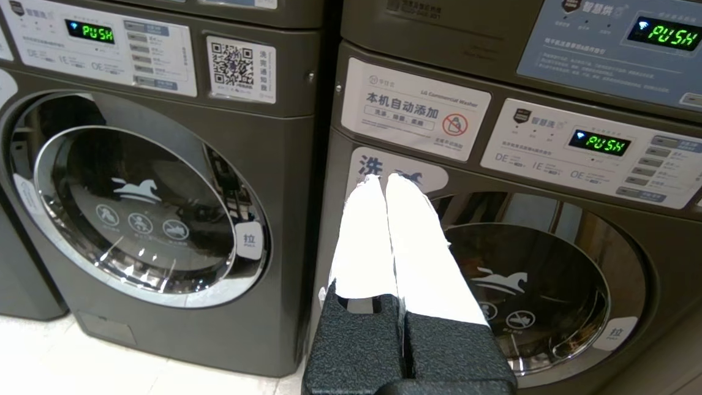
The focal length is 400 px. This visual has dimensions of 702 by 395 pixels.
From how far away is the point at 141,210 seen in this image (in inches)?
31.90

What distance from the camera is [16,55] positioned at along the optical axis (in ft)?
2.031

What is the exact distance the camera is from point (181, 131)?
0.666 meters

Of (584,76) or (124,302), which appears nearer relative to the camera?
(584,76)

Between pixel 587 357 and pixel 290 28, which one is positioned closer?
pixel 290 28

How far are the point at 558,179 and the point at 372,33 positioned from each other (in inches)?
12.71

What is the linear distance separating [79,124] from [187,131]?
0.686 ft

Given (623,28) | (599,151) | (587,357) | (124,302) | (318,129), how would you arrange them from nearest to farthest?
(623,28) < (599,151) < (318,129) < (587,357) < (124,302)

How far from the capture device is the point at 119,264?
919 mm

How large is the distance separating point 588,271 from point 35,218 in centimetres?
112.1

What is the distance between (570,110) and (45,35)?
2.431 feet

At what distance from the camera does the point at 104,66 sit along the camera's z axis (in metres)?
0.603

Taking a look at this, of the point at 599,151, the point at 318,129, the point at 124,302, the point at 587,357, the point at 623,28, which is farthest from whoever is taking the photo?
the point at 124,302

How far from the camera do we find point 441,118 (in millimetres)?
542

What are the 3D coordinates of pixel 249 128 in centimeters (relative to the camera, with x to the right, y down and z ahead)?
(-16.4, -11.1, 64.4)

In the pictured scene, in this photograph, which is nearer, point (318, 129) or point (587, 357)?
point (318, 129)

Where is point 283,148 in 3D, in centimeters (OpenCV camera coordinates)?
(-11.2, -8.1, 66.4)

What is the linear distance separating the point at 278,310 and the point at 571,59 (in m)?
0.777

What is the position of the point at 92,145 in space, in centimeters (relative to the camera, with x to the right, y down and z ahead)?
(-47.8, -9.6, 73.2)

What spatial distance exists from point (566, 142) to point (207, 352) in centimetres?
102.4

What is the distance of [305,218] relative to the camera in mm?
788

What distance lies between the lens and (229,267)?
2.839 feet

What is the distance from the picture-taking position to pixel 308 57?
22.81 inches
